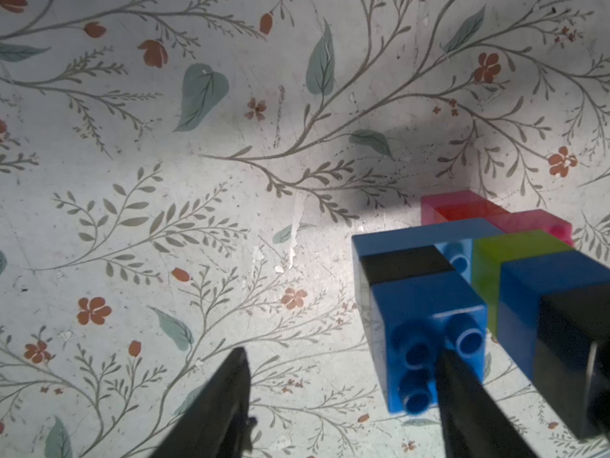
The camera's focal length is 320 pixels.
Q: What vertical correction in the tool frame aligns the tool tip with the lime green square brick?
A: The lime green square brick is 13 millimetres up.
Q: Should the TCP slide left or right to align with the lime green square brick?
A: Right.
